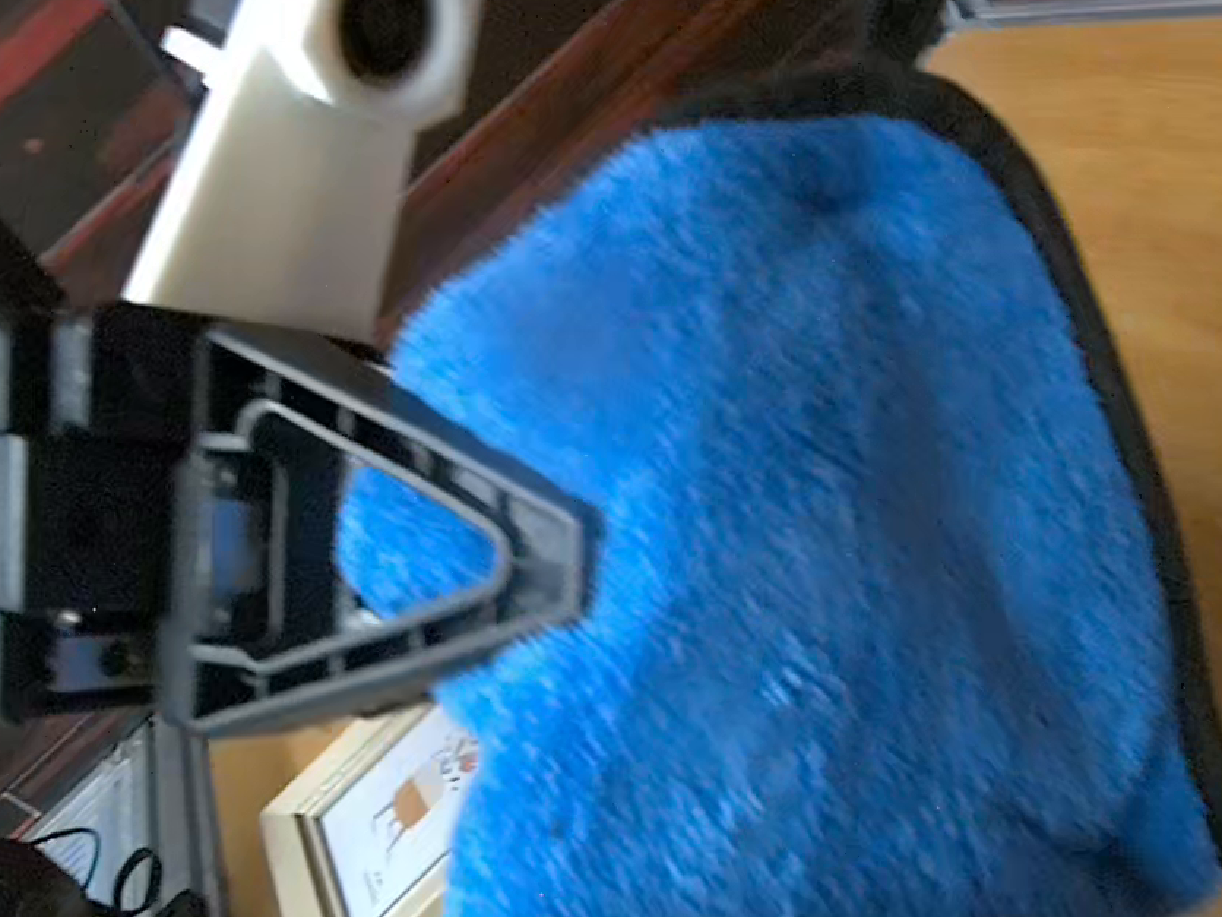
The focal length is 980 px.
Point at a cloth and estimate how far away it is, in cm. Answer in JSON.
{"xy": [798, 663], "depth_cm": 12.4}
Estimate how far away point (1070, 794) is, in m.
0.135
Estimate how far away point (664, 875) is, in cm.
12.2
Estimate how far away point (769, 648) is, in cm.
12.4
